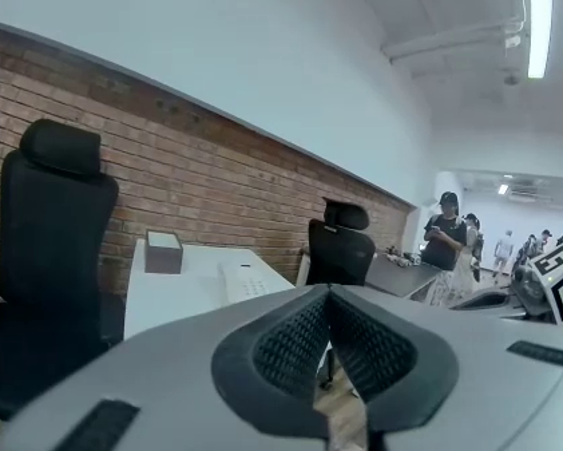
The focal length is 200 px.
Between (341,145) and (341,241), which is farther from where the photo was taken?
(341,145)

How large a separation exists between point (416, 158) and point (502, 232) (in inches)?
180.23

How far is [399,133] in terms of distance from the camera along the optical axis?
186.1 centimetres

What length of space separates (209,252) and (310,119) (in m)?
0.98

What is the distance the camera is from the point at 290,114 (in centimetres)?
107.3

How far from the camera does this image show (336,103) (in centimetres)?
124.3

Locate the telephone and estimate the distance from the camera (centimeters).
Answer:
(246, 277), 75.0 centimeters

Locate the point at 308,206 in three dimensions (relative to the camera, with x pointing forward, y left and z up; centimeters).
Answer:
(152.4, -20.0, 14.0)

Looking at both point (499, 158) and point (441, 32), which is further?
point (499, 158)

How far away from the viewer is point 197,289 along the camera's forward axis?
69.3 centimetres

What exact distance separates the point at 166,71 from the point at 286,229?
1.16m

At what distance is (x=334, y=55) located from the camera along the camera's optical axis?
111.2 cm

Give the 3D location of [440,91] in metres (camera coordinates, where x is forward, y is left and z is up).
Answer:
(1.942, -2.297, 1.914)

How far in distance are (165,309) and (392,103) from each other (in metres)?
2.40

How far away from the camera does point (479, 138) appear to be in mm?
1877

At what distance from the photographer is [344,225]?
3.677 feet

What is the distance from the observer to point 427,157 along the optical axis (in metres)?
2.53

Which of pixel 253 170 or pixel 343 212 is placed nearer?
pixel 343 212
